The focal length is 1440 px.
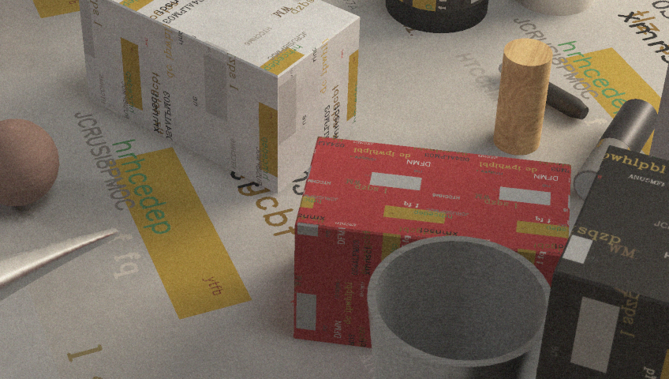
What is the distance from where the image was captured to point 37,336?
0.644 meters

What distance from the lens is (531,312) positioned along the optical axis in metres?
0.546

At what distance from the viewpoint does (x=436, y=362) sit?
50.5cm

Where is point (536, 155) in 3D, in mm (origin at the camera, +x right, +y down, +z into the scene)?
(106, -18, 754)

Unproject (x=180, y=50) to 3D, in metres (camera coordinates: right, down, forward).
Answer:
(-0.076, -0.069, 0.711)

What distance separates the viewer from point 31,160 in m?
0.687

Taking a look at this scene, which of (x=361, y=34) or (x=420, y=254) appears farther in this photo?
(x=361, y=34)

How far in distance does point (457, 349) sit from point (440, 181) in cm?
8.0

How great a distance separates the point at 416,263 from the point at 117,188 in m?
0.223

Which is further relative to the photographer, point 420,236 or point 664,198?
point 420,236

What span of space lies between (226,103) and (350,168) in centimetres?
10.6

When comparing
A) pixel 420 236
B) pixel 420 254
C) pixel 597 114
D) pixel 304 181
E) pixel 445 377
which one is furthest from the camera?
pixel 597 114

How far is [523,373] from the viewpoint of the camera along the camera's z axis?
52.0cm

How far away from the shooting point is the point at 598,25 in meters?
0.851

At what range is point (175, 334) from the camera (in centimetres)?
64.8

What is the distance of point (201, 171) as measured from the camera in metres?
0.737

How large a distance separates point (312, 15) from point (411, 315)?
8.16 inches
